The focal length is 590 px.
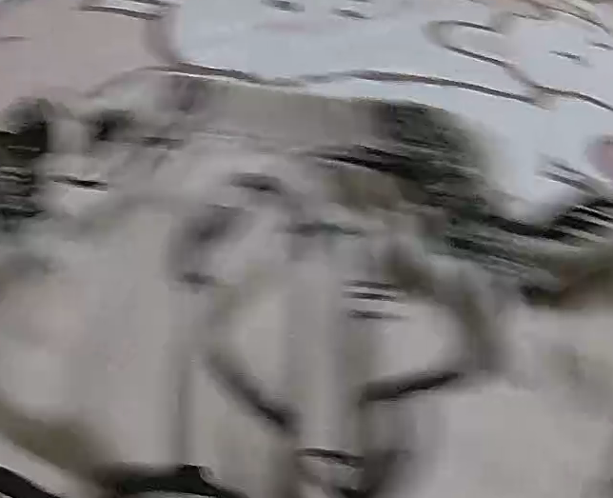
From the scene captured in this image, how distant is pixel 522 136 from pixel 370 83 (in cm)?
8.7

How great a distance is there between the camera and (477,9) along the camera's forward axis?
499 mm

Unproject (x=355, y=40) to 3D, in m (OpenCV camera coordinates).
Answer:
(0.035, -0.147, 0.391)

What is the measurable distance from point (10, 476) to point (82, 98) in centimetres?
21.5

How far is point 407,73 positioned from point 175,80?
0.443 ft

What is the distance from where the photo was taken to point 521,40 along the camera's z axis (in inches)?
17.50

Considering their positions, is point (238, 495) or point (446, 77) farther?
point (446, 77)

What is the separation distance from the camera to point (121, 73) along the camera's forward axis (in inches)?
12.05

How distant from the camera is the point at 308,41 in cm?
37.6

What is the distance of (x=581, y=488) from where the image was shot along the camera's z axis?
0.12 m

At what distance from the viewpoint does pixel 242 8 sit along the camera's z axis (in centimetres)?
42.5

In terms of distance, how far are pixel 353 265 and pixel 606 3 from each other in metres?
0.67

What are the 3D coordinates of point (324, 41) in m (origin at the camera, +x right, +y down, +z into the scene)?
(0.014, -0.142, 0.381)

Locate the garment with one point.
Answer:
[150, 333]

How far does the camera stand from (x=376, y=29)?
16.46 inches

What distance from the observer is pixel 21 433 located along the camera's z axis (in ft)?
0.39
